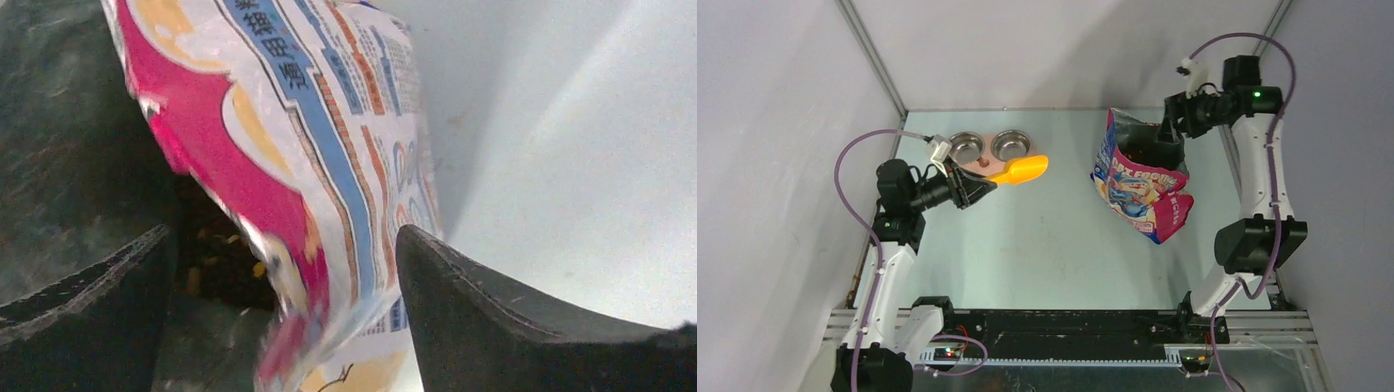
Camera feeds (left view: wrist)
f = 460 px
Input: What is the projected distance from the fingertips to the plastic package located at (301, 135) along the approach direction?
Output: 0.029 metres
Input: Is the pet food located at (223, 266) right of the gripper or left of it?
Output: left
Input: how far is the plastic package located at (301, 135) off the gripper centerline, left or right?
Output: right: 0.006 metres
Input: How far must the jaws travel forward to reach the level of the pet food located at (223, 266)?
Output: 0.082 metres
